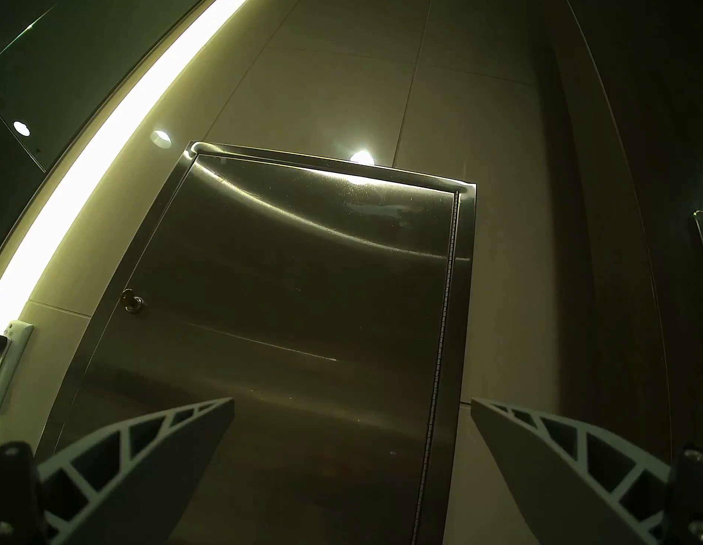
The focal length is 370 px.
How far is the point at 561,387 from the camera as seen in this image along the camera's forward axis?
0.370 metres

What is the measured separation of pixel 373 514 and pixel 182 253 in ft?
1.221

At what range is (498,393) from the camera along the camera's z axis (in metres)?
0.369

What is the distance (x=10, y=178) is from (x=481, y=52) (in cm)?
81.9

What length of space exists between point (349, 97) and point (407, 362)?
0.457 m

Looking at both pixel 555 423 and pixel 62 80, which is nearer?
pixel 555 423

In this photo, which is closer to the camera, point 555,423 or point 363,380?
point 555,423

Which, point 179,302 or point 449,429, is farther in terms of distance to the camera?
point 179,302

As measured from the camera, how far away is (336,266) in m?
0.440

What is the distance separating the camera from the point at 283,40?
71.0 centimetres

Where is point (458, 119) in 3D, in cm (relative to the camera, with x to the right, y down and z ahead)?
(17.2, -25.1, 58.5)

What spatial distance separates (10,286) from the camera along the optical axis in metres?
0.417

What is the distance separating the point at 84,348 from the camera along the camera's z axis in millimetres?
387

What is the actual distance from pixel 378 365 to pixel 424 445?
93 mm

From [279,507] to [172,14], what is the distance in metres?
0.836

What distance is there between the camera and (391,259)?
1.463 feet

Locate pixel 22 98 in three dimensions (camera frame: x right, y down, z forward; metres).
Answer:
(-0.435, -0.239, 0.401)

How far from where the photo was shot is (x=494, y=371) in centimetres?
38.0

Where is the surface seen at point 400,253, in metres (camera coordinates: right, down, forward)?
(0.060, -0.025, 0.450)

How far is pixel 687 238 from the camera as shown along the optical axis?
0.180m

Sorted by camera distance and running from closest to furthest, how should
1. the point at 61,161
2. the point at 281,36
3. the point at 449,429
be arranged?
1. the point at 449,429
2. the point at 61,161
3. the point at 281,36

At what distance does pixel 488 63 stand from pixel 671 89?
1.583 feet

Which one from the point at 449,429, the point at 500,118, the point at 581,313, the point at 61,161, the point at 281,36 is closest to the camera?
the point at 449,429
